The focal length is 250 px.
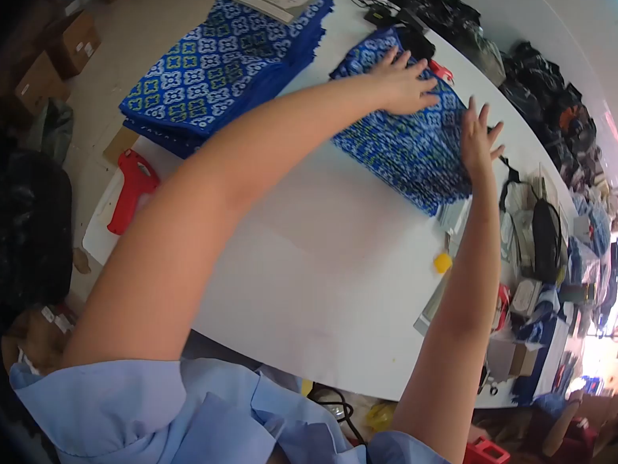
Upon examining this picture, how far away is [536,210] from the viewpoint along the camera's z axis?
1.573 feet

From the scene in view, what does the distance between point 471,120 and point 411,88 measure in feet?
0.417

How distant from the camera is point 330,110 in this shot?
0.208 meters

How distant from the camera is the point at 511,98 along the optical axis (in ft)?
4.290

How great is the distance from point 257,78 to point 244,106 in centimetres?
3.9

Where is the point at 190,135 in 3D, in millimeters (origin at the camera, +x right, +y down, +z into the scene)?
(-120, -96, 211)

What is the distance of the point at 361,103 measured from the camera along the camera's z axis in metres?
0.220

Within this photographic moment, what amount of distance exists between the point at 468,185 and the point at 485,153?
63mm

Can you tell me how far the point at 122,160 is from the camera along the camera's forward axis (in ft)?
0.973

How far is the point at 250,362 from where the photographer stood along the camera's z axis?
0.349m

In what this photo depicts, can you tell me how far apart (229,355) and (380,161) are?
41.4 centimetres

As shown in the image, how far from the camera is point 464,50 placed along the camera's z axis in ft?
3.520

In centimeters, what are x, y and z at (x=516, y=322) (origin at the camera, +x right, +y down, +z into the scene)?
(59.0, 26.9, 47.4)

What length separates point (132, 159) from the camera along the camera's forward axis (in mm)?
300

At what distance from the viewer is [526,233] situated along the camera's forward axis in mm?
484

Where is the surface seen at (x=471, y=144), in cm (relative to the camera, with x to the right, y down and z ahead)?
(23.6, -12.8, 28.4)
